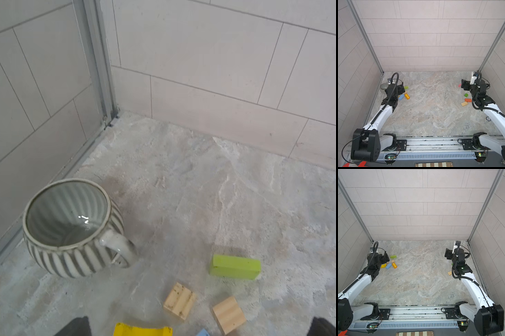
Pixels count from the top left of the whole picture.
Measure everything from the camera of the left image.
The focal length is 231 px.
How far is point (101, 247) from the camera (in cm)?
24.7
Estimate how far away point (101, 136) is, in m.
0.441
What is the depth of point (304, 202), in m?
0.397
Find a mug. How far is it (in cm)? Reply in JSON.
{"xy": [73, 227], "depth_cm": 29.9}
